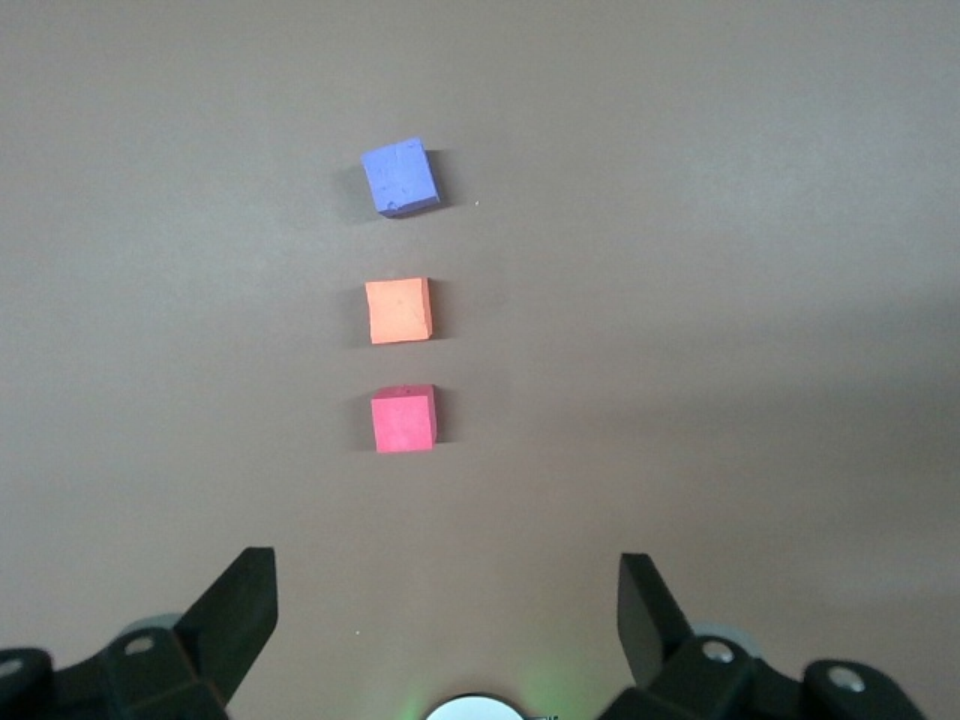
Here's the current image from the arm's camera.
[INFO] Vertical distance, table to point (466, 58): 0 mm
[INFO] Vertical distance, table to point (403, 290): 58 mm
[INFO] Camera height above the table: 652 mm
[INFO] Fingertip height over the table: 500 mm
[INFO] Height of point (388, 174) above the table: 57 mm
